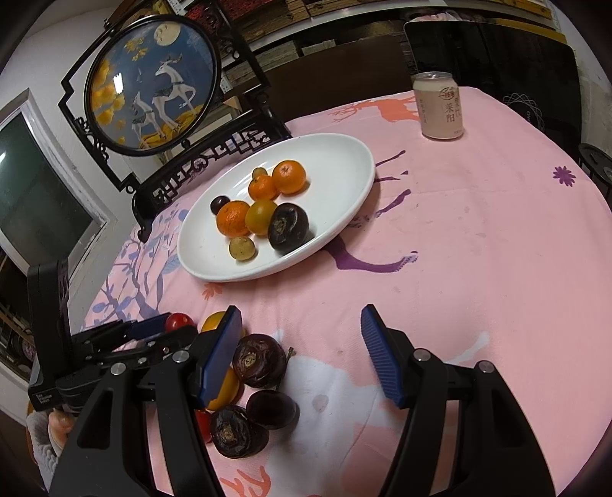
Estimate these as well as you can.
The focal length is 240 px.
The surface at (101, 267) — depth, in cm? 91.1 cm
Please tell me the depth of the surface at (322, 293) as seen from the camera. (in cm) 18.4 cm
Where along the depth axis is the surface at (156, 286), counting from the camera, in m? 0.286 m
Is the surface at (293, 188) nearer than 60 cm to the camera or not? yep
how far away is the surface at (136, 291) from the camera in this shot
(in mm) 309 mm
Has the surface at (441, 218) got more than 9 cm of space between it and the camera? yep
